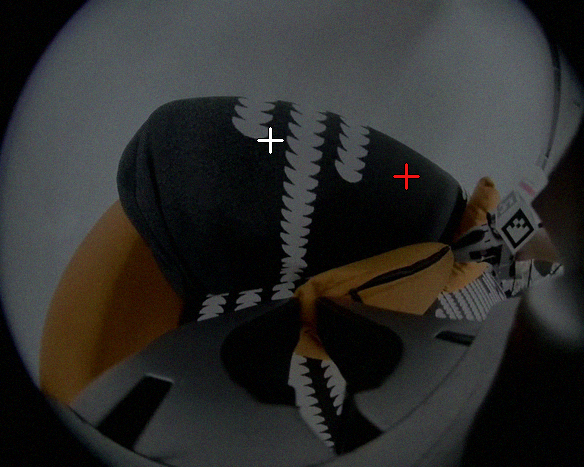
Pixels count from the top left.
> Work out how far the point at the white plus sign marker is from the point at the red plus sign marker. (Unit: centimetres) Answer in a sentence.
The point at the white plus sign marker and the point at the red plus sign marker are 23.2 centimetres apart.
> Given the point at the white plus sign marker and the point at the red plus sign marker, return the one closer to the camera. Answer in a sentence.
Of the point at the white plus sign marker and the point at the red plus sign marker, the lower depth value goes to the point at the white plus sign marker.
